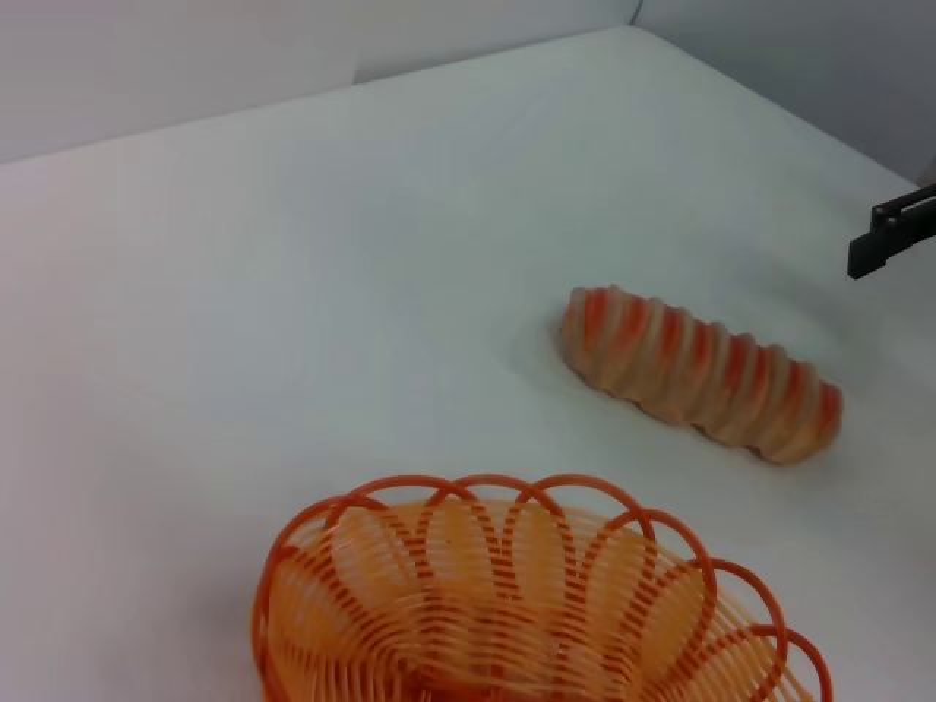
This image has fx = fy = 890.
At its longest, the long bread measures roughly 136 millimetres.
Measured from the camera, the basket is 315 millimetres away.
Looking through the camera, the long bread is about 409 millimetres away.
